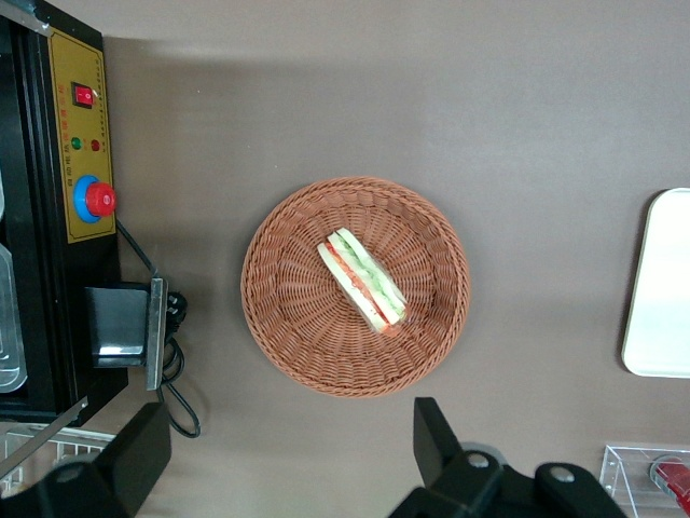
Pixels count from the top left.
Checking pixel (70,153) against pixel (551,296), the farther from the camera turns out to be pixel (551,296).
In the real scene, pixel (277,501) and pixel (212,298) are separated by 34.8 cm, point to point.
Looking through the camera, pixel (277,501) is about 66.9 cm away.
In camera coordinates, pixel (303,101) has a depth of 54.5 cm.
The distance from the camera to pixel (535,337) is 59.9 cm.
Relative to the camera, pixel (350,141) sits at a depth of 55.2 cm.
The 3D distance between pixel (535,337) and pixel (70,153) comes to 63.9 cm.
